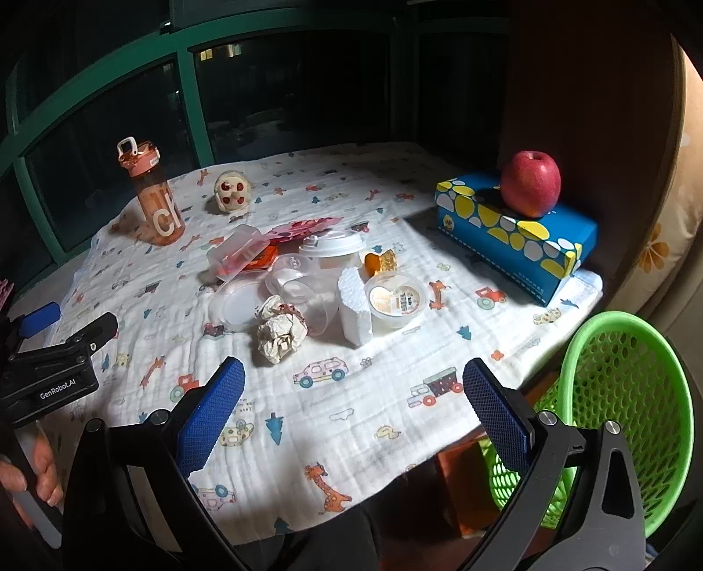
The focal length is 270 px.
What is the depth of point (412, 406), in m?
0.221
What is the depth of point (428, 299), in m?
0.316
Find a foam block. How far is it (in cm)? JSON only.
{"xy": [354, 308], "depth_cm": 23.8}
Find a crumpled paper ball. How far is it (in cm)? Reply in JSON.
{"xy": [281, 327], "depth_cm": 24.5}
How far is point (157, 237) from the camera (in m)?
0.441
